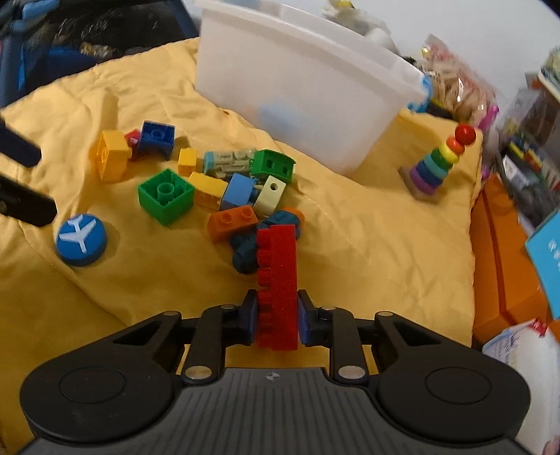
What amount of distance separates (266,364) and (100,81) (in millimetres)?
392

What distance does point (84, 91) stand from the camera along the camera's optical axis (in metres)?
0.228

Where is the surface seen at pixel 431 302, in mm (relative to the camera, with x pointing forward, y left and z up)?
(206, -143, -62)

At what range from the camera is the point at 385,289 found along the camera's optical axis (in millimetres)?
199

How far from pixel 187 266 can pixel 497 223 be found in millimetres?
397

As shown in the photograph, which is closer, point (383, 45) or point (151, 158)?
point (151, 158)

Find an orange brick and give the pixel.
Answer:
(231, 222)

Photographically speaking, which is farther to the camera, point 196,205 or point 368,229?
point 368,229

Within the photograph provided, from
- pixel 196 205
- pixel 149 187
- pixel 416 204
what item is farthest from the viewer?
pixel 416 204

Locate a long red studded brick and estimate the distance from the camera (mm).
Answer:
[278,287], 126 mm

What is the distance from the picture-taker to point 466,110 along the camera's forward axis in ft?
1.323

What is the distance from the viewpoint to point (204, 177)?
0.195 meters

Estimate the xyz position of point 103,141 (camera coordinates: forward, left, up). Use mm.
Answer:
(166, 139, 76)

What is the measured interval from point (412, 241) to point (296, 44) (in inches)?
8.80

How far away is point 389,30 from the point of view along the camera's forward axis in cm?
46.4

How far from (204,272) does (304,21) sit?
371mm

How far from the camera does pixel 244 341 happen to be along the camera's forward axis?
91mm

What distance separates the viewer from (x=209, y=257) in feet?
0.556

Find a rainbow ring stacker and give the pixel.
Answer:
(437, 165)

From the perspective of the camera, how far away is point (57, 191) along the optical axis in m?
0.151
